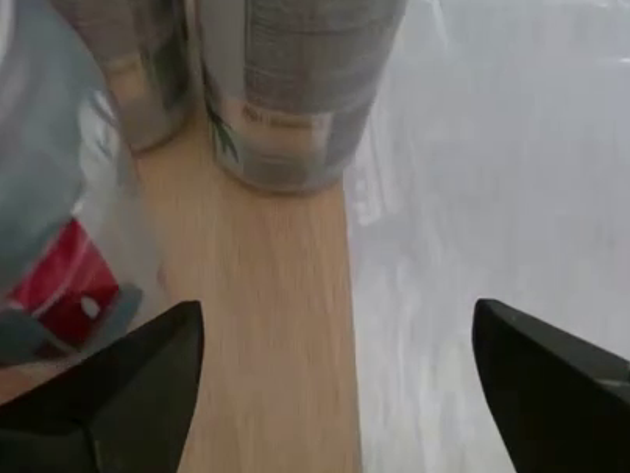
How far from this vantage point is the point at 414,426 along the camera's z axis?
20.0 centimetres

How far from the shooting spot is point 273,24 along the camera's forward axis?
115mm

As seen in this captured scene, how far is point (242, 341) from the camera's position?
162 mm

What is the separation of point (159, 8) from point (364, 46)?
5.8cm

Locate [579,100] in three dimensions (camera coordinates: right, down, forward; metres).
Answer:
(0.145, -0.075, 0.287)

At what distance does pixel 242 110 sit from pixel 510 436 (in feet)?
0.348

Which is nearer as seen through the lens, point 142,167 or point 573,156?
point 142,167

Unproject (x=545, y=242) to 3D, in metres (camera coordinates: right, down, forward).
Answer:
(0.108, 0.003, 0.244)

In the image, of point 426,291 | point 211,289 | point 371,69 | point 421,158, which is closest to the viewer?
point 371,69

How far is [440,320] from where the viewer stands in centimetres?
22.0

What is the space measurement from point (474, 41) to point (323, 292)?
20.1 cm

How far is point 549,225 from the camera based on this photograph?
249 millimetres

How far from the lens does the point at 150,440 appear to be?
0.074 meters

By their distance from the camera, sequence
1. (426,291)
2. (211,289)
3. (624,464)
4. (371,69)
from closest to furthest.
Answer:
(624,464), (371,69), (211,289), (426,291)

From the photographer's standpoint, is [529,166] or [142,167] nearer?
[142,167]

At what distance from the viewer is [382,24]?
124 mm

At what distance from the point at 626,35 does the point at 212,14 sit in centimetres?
29.4

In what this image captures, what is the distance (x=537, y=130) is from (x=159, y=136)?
197 mm

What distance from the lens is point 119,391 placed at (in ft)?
0.213

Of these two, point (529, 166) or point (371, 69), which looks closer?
point (371, 69)

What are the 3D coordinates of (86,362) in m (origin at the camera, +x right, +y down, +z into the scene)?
(-0.034, 0.019, 0.074)

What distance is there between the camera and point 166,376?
79 millimetres

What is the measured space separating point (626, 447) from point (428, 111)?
0.224 meters
